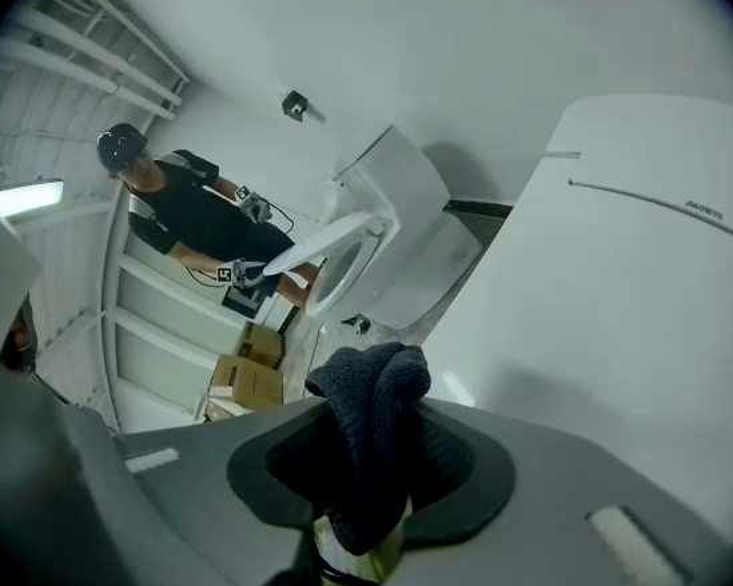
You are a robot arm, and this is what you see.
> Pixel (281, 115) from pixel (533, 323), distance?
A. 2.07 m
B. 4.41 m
A. 2.07 m
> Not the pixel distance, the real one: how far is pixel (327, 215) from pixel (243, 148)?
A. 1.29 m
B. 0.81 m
A. 1.29 m
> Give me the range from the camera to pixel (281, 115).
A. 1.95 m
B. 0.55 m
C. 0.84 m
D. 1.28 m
D. 1.28 m
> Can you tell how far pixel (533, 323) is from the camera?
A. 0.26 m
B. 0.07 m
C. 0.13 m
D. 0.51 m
C. 0.13 m
